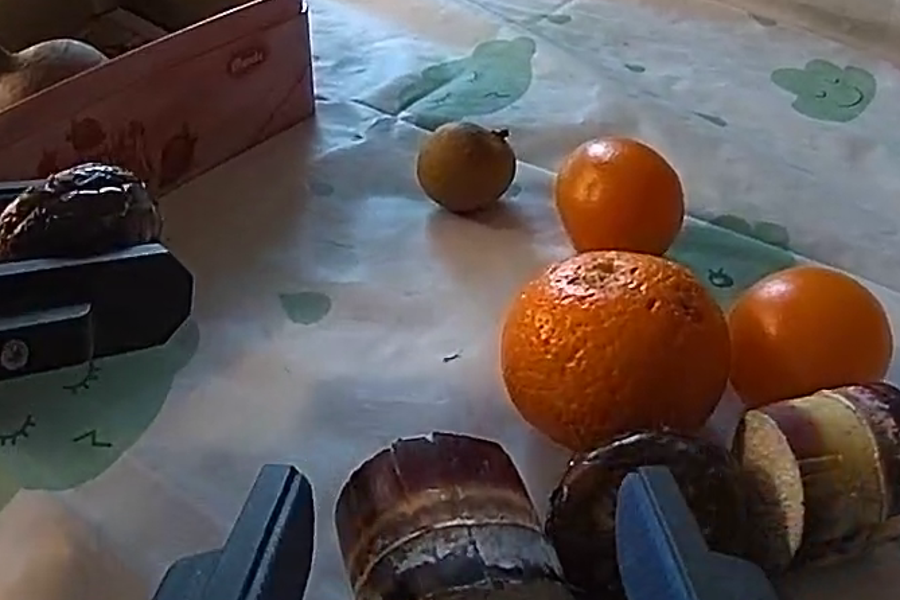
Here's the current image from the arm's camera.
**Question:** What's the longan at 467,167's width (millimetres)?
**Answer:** 29 millimetres.

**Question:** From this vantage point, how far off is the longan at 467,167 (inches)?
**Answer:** 9.0 inches.

